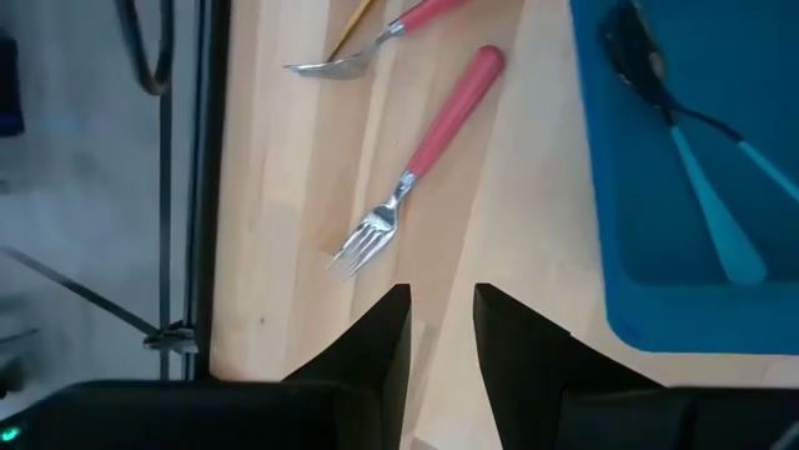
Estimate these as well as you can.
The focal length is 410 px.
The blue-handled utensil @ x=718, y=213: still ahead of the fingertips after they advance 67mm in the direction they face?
yes
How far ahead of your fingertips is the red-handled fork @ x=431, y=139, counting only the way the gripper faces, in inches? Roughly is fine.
about 7in
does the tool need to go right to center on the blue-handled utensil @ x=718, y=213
yes
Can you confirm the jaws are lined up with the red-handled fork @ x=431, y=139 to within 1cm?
no
